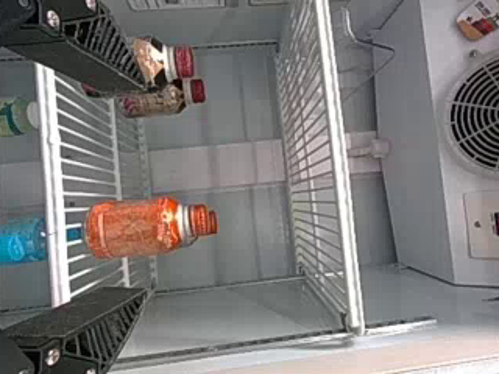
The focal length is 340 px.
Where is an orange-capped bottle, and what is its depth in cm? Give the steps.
Position in the image: (141, 228)
Edge pixels: (84, 232), (216, 221)
Size in the image = √((216 - 84)² + (232 - 221)²) = 132 px
Real size ≈ 14.4 cm
Depth = focal length × real size / size in the image = 340 × 14.4 / 132 = 37.1 cm
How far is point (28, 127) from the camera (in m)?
0.49
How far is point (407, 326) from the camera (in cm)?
37.1
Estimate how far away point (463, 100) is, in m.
0.47
